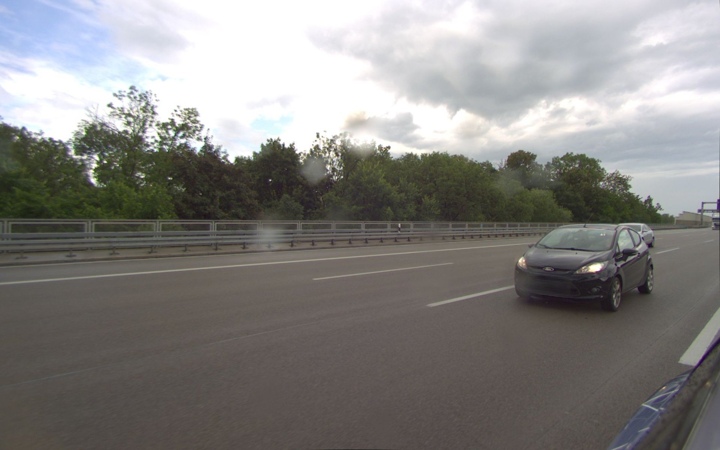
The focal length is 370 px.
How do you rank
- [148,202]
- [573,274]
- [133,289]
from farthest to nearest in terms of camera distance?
1. [148,202]
2. [133,289]
3. [573,274]

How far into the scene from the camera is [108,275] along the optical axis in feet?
31.8

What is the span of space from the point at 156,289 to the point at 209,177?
2067cm

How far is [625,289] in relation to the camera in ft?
21.4

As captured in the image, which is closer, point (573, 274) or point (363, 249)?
point (573, 274)

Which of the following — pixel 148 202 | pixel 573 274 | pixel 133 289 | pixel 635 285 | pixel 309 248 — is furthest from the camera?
pixel 148 202

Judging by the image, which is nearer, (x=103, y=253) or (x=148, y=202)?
(x=103, y=253)

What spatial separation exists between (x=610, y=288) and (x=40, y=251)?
696 inches

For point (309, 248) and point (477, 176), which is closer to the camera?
point (309, 248)

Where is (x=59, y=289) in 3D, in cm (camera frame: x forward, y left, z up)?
(768, 610, -137)

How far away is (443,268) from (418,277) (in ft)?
7.59

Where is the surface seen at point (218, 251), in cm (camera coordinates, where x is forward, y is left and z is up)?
(1634, 601, -129)

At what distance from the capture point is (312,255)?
49.8ft

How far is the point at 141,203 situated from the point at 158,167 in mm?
11325

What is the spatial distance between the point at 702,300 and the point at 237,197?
78.2ft

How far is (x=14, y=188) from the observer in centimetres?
2307

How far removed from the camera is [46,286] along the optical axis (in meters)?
7.93

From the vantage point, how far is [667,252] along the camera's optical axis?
694 inches

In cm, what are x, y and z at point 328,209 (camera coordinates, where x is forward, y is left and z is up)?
(3246, 231, 92)

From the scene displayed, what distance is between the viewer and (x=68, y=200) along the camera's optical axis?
2507 centimetres

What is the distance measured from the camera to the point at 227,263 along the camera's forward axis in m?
12.5

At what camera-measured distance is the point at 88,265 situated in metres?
11.5

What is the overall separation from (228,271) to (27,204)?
49.8 ft
